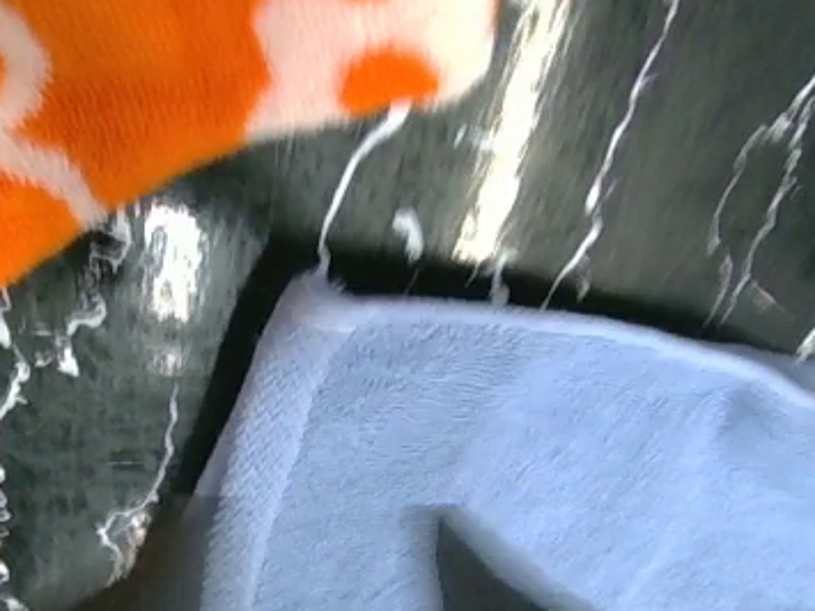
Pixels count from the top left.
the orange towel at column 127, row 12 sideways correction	Left 2.6 cm
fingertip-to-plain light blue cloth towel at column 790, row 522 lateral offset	Right 14.4 cm
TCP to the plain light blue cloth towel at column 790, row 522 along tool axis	7.1 cm
